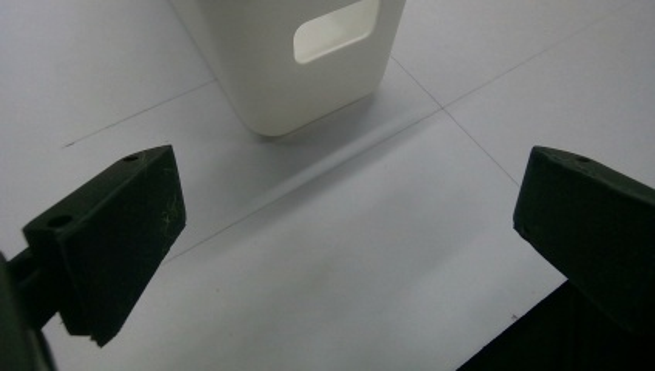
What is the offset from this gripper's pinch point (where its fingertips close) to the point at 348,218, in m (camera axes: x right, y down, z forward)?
(0.006, 0.021, 0.062)

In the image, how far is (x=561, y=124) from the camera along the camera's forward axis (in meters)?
0.198

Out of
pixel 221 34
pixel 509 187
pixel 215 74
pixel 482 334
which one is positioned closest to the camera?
pixel 221 34

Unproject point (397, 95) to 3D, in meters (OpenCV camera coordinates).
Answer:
(0.043, -0.056, 0.207)

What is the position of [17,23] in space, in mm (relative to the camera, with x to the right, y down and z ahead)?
(-214, -112, 231)

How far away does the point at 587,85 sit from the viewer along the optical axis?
0.694ft

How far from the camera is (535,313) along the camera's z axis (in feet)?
0.491

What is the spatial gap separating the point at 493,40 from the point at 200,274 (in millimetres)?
235

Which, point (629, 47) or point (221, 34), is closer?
point (221, 34)

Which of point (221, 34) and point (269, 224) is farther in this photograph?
point (269, 224)

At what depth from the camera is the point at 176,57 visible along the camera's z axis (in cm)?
21.9

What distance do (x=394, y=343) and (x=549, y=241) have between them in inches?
3.47

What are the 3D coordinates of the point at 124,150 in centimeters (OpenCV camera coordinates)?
(-11.3, -2.0, 18.6)

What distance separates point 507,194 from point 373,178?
0.235ft

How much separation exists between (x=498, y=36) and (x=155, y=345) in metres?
0.273

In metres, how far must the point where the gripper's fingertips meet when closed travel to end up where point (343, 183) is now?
0.072

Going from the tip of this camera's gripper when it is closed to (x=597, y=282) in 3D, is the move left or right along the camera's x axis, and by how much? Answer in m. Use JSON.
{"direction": "right", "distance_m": 0.049}

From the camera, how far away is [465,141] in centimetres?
19.2

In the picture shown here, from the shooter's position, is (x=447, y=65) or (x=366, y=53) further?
(x=447, y=65)

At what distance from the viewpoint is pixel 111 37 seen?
0.744ft

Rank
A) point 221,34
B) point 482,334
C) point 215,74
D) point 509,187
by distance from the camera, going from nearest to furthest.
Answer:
point 221,34 < point 482,334 < point 509,187 < point 215,74

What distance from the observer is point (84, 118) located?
7.71 inches

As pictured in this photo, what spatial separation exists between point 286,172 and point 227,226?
0.136 feet

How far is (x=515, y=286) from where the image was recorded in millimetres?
155

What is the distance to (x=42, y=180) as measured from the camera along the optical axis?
0.177 metres

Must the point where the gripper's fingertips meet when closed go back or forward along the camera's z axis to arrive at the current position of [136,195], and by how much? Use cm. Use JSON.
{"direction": "back", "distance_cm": 3.8}

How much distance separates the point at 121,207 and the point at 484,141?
184 mm
